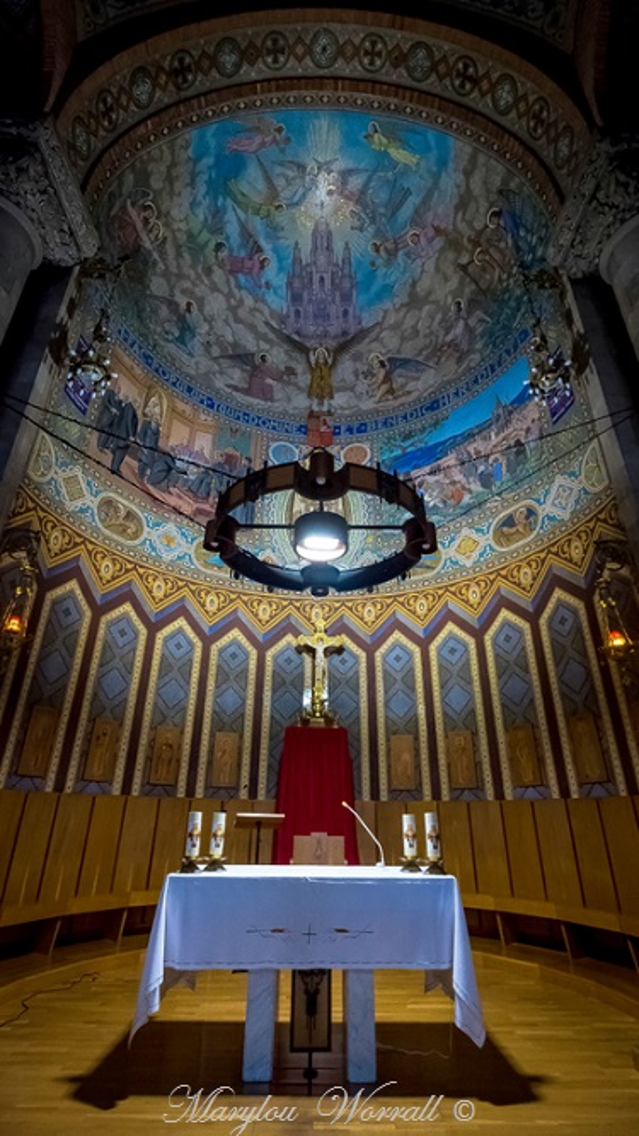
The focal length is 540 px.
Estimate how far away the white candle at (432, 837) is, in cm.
424.6
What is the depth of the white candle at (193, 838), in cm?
407.4
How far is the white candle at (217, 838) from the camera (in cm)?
419.5
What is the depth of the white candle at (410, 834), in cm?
450.4
